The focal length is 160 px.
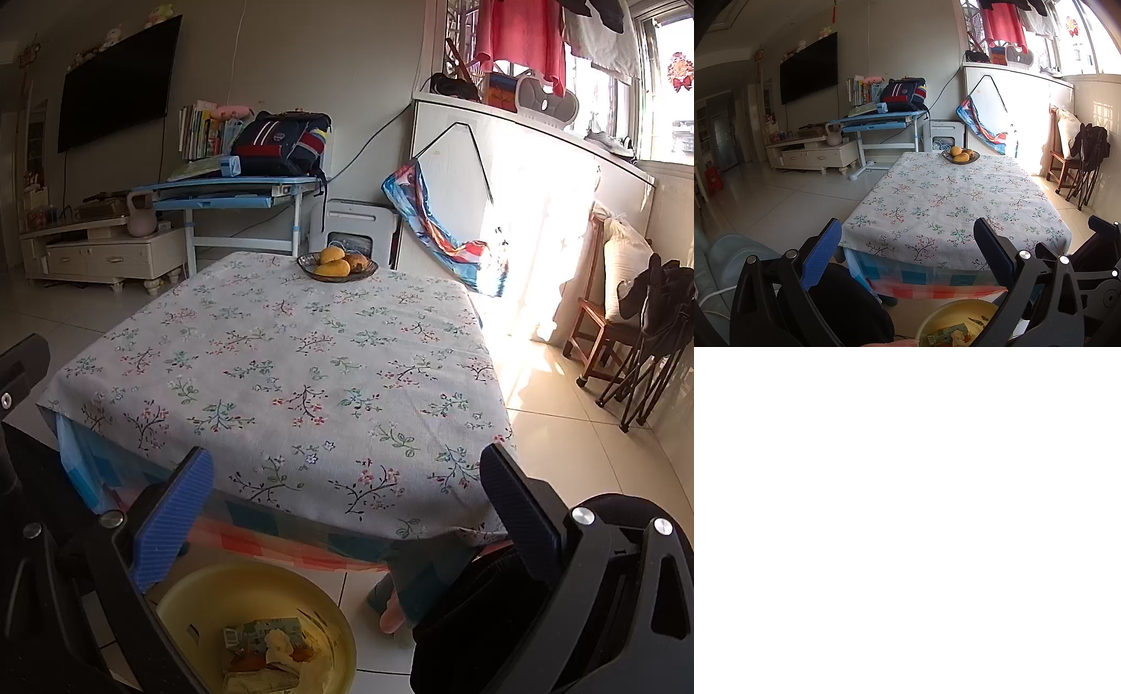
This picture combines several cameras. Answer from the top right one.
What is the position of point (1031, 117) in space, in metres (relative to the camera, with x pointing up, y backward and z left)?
(0.481, -1.067, -1.083)

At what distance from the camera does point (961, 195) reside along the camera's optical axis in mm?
396

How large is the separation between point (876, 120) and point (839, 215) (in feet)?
2.698

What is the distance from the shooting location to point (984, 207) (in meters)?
0.338

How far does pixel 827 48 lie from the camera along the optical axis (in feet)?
4.420

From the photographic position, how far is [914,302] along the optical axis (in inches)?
18.91

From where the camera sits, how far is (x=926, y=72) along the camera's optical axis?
135.9 centimetres

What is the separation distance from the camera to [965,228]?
0.939ft

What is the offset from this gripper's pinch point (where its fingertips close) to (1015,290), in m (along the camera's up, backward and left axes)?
(-0.010, 0.090, -0.042)

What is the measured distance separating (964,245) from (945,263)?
0.046 metres

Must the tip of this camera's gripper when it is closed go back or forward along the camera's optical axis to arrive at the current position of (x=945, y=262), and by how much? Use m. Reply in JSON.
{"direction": "forward", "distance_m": 0.119}

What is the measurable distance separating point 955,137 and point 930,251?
48.15 inches

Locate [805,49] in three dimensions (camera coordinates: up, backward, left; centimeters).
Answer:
(162.3, -138.2, 132.6)

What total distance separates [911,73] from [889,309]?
1.754 metres

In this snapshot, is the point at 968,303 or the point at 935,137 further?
the point at 935,137

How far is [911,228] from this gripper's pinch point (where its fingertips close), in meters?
0.181

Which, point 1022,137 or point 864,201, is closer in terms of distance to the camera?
point 864,201

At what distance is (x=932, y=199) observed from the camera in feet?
1.288

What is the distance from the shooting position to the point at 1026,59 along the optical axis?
1.017 m

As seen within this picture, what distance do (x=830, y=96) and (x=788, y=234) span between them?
5.186 ft

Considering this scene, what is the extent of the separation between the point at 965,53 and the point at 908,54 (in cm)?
58.2

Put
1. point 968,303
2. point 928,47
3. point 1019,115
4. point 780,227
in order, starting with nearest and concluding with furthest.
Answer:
point 968,303 → point 780,227 → point 1019,115 → point 928,47

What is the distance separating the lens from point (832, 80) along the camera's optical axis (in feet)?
5.022

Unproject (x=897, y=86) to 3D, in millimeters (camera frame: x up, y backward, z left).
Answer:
(659, -1134, 71)

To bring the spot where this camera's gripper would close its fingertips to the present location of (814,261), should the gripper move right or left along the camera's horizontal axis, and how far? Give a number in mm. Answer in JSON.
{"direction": "left", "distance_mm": 48}

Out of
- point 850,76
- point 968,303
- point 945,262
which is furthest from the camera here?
point 850,76

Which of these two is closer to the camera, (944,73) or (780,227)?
(780,227)
